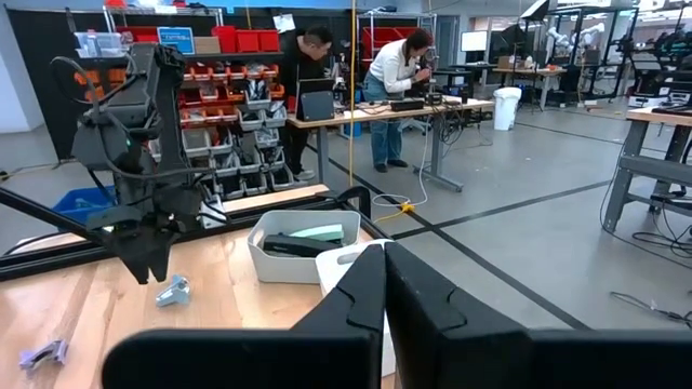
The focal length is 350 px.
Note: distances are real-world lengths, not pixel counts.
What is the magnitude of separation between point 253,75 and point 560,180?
280.5cm

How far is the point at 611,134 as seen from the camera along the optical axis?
176.53 inches

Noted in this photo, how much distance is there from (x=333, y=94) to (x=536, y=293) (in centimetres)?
173.2

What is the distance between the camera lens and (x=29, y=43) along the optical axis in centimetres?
346.4

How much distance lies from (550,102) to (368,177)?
4.089 metres

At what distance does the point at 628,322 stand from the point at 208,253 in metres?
1.864

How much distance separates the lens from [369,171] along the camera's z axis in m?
3.613

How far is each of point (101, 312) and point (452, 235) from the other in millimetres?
2145

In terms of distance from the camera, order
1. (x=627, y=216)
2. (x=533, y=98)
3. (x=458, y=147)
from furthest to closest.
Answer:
(x=533, y=98) → (x=458, y=147) → (x=627, y=216)

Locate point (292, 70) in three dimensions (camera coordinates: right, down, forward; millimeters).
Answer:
(-367, -846, 2345)

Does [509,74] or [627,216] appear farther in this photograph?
[509,74]

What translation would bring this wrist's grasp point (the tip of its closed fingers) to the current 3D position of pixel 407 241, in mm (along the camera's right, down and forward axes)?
(387, 277, 2236)

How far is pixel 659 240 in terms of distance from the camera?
2.225m

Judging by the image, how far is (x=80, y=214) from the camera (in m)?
2.109

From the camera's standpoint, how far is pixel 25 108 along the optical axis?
3.934 metres

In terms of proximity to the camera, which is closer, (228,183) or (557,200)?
(228,183)

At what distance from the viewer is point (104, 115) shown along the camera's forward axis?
0.454 metres

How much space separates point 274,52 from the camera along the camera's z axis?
7.291ft

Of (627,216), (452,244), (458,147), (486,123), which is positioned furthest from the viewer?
(486,123)

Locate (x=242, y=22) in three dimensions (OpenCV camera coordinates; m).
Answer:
(-1.287, -2.154, 4.293)

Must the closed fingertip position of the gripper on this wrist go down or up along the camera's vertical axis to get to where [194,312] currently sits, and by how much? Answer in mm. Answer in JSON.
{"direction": "down", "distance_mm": 165}

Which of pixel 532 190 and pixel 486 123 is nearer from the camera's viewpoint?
pixel 532 190

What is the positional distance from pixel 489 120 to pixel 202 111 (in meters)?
4.321

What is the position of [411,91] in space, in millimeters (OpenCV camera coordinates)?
(544, -900, 2980)

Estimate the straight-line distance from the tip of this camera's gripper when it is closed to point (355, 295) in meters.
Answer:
0.040

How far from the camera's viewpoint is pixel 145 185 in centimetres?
49.5

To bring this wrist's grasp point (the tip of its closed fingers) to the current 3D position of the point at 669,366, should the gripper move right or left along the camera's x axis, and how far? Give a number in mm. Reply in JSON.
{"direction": "right", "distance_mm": 23}
